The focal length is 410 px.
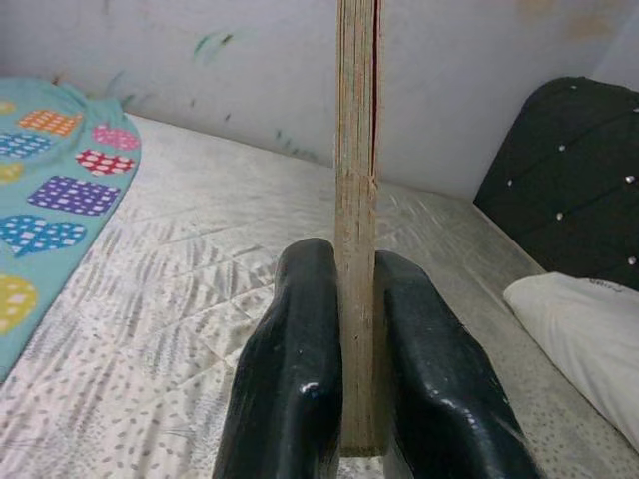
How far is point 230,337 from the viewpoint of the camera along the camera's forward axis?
0.621 metres

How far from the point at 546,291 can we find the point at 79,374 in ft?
3.056

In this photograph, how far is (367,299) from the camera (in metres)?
0.080

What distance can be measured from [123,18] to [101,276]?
3.170 ft

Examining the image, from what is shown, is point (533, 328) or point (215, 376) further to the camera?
point (533, 328)

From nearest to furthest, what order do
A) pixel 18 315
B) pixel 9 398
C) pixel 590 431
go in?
pixel 9 398 → pixel 18 315 → pixel 590 431

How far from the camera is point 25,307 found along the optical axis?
1.797ft

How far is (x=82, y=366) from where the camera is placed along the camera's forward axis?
19.79 inches

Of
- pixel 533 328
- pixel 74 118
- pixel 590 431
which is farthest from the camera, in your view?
pixel 74 118

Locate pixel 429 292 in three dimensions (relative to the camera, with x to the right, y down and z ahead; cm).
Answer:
(1.9, 1.0, 7.4)

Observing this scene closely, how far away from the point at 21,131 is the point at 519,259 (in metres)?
1.437

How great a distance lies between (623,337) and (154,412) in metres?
0.838

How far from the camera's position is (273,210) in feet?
3.441

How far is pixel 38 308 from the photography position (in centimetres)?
55.3

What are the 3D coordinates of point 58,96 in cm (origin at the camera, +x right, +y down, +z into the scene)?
(-77.9, -42.0, 118.2)

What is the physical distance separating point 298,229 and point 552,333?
617 millimetres

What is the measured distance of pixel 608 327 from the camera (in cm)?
81.2

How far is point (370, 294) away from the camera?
0.080m

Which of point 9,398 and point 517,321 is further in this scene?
point 517,321

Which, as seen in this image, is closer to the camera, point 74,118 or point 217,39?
point 74,118

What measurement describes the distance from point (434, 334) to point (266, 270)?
75.2cm

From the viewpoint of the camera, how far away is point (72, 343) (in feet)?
1.725

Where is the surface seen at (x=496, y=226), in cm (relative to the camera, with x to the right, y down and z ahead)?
(64.9, -5.0, 152.3)
